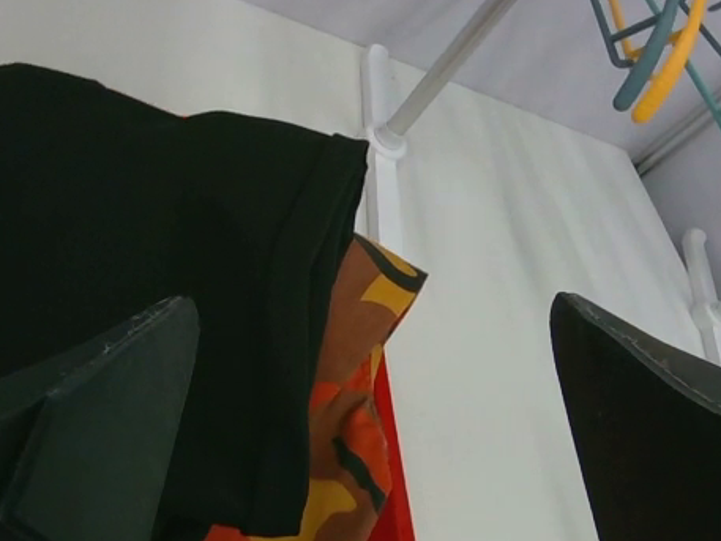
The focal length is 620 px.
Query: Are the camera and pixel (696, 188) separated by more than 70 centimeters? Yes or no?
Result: yes
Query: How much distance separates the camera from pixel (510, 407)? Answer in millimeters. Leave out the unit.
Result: 619
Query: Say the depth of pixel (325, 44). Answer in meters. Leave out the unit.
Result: 0.801
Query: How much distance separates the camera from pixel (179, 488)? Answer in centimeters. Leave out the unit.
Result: 21.3
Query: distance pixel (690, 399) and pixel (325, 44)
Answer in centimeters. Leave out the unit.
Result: 79.0
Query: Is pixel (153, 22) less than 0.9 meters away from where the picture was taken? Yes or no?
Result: yes
